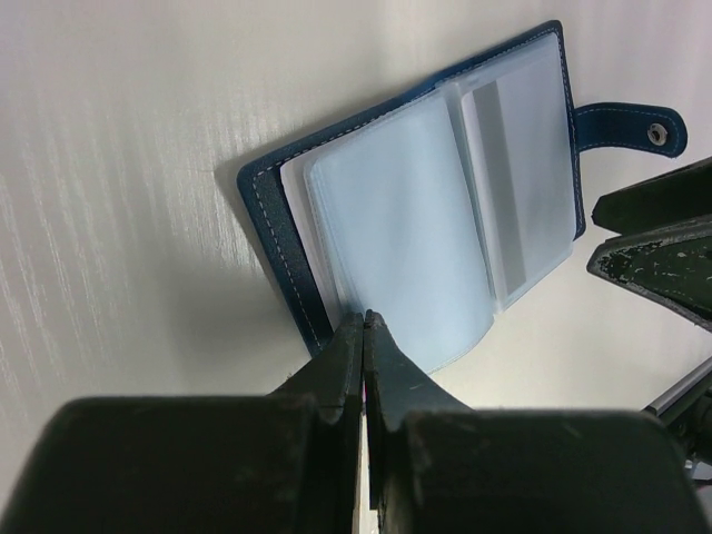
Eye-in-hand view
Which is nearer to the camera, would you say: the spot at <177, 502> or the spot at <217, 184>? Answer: The spot at <177, 502>.
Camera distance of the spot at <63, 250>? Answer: 10.3 centimeters.
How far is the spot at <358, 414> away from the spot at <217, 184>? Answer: 7.7 centimeters.
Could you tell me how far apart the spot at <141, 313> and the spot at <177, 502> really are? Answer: 9.9 centimeters.
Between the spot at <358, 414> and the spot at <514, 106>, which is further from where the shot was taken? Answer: The spot at <514, 106>.
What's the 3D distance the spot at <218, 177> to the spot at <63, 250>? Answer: 4.2 centimeters.
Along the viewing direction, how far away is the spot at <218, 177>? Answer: 12.1 centimeters.
